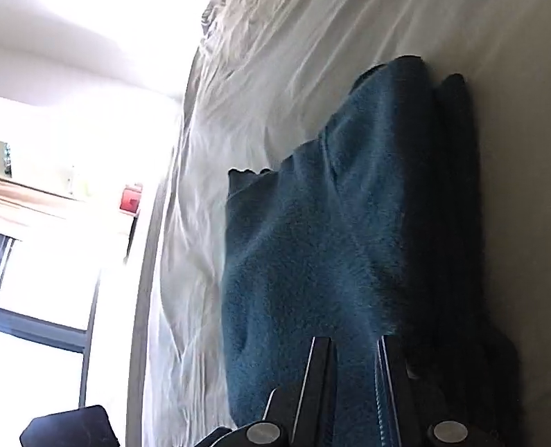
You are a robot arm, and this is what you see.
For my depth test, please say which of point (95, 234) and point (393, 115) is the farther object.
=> Point (95, 234)
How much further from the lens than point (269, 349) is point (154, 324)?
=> Approx. 54.9 centimetres
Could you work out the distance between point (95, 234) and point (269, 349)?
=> Approx. 263.7 centimetres
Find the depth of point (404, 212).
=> Approx. 16.1 centimetres
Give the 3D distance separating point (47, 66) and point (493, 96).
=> Approx. 254.7 centimetres
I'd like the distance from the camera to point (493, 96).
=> Approx. 16.9 centimetres
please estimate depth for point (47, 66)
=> Approx. 209.6 centimetres
